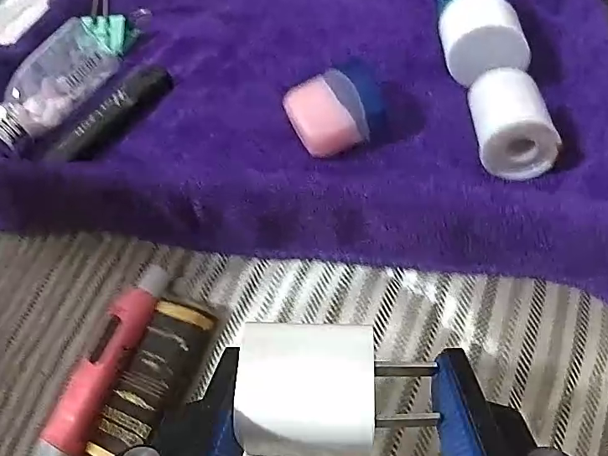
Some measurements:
farther from lens, the white cap or the white wall charger	The white cap.
the white cap at pixel (x=514, y=125) / the dark tube at pixel (x=149, y=372) distance	14.6cm.
the blue-white bottle depth estimate	19.2cm.
the pink pen at pixel (x=99, y=372) distance from the pink case at pixel (x=325, y=112)	12.6cm.
camera range to the pink pen	15.3cm.
the dark tube depth	15.5cm.
